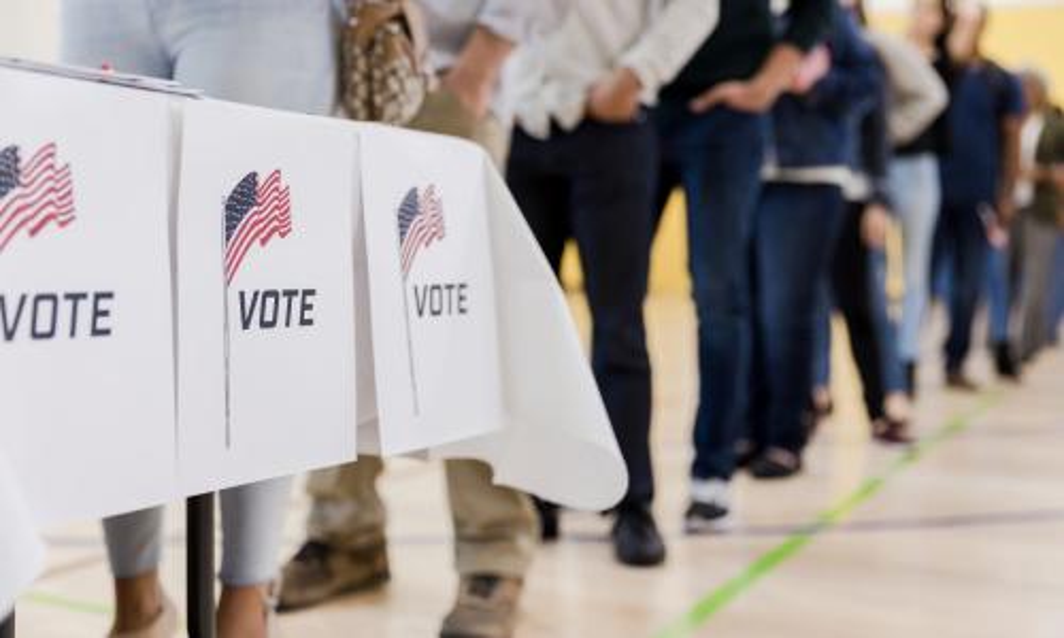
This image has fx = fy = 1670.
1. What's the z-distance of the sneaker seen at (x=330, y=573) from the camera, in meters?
That's 3.385 m.
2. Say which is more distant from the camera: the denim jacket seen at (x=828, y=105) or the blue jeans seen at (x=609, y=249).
My answer is the denim jacket.
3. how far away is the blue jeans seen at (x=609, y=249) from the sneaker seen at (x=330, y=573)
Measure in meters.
0.913 m or so.
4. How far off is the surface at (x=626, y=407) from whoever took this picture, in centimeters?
About 366.7 cm from the camera.
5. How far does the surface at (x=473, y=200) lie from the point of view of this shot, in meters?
2.728 m or so.
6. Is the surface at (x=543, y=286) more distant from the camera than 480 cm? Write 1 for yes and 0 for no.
0
